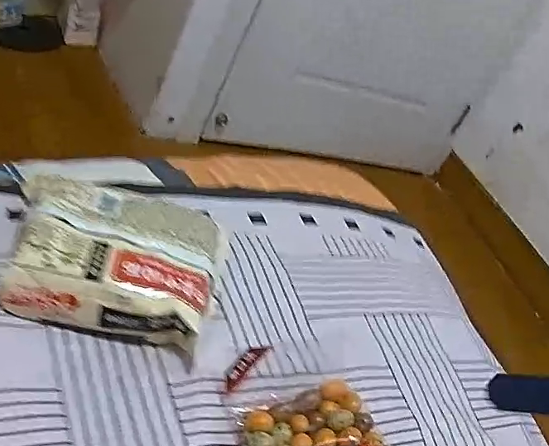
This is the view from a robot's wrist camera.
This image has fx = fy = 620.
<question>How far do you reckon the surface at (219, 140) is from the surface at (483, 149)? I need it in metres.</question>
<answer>0.785</answer>
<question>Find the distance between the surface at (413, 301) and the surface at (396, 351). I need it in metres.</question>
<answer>0.076</answer>
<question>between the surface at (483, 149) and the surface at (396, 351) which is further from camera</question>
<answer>surface at (483, 149)</answer>
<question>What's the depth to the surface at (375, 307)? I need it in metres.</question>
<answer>0.522</answer>
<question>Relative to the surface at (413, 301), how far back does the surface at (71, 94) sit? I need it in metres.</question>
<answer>0.852</answer>
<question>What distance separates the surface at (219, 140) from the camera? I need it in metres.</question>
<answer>1.472</answer>
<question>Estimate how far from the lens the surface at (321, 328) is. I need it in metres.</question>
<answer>0.476</answer>
